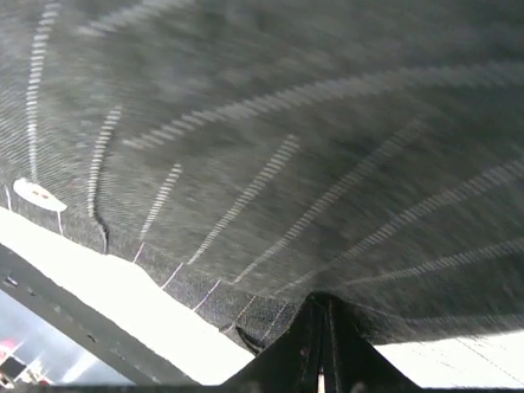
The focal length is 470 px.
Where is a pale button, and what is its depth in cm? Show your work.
Location: (39, 195)
Opposite edges: (14, 182), (62, 209)
Size in pixels = √((62 − 14)² + (209 − 182)²) = 55 px
Real size ≈ 2.1 cm
Depth = focal length × real size / size in pixels = 470 × 2.1 / 55 = 17.9 cm
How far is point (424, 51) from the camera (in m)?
0.077
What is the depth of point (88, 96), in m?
0.116
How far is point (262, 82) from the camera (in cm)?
9.3
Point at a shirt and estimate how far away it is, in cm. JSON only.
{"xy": [351, 133], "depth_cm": 9.5}
